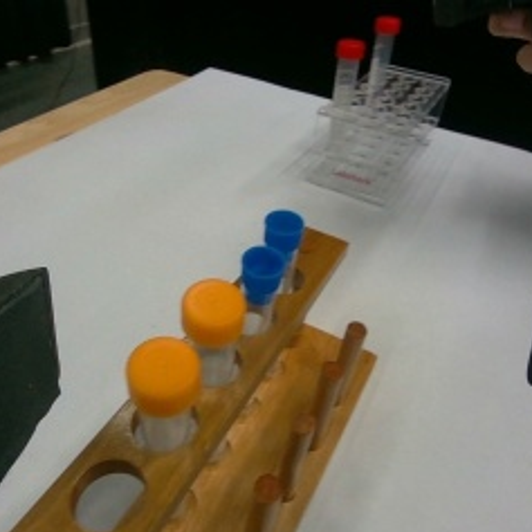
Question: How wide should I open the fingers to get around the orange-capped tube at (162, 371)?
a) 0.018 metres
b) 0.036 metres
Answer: a

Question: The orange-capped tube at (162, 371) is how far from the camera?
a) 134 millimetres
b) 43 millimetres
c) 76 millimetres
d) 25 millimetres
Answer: a

